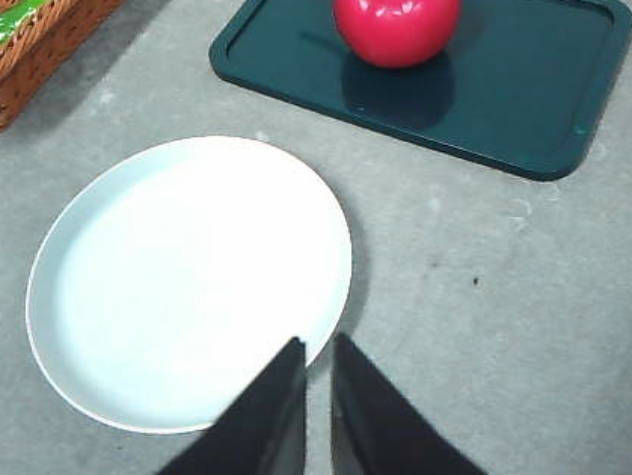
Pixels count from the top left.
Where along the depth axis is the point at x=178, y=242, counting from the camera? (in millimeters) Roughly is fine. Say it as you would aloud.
Four hundred seven millimetres.
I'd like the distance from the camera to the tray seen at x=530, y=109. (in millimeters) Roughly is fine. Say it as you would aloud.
Four hundred thirty-one millimetres.
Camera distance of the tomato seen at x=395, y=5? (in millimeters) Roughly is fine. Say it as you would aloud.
Four hundred fifteen millimetres.
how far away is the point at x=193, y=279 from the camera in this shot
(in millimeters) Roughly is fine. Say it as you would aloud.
Three hundred ninety-three millimetres.
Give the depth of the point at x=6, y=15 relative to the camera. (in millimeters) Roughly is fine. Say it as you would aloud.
Four hundred seventy-four millimetres.
